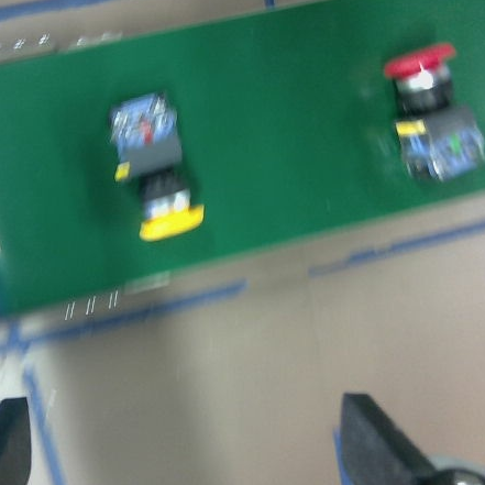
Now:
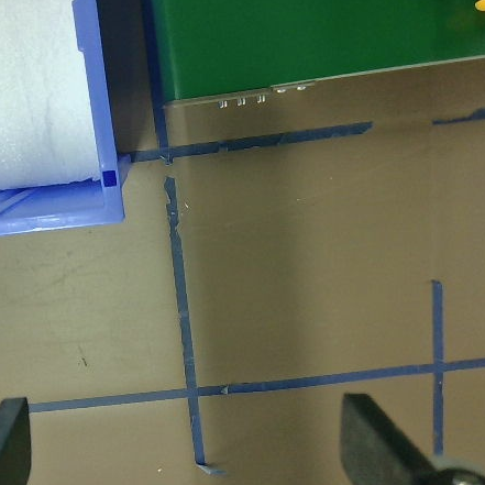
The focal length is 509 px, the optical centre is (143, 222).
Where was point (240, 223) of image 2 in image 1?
[120, 404]
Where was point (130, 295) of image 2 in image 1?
hidden
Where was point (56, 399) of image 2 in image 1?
out of view
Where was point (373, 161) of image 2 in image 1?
[253, 319]
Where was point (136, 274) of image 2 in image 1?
hidden
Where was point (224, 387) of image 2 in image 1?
out of view
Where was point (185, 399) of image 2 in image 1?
out of view
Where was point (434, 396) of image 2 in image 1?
out of view
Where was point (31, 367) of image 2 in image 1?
out of view
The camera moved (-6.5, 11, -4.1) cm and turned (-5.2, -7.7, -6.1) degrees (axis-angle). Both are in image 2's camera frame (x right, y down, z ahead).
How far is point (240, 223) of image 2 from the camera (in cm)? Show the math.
In image 1: (120, 404)
Lens distortion: small
Without the rotation = (120, 404) rotated by (5.2, 7.7, 6.1) degrees = (172, 354)
Parallax in y = 354 − 223 = 131 px
Pixels from centre = 354 − 222 = 132 px
Depth = (focal length × move down − pixels from centre × move ahead) / parallax = (509 × 11 − 132 × (-4.1)) / 131 = (5599 − (-541.2)) / 131 = 6140.2 / 131 = 46.9 cm
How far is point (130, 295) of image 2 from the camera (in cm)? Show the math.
In image 1: hidden, so can't triangulate
Estimated depth ≈ 48.7 cm
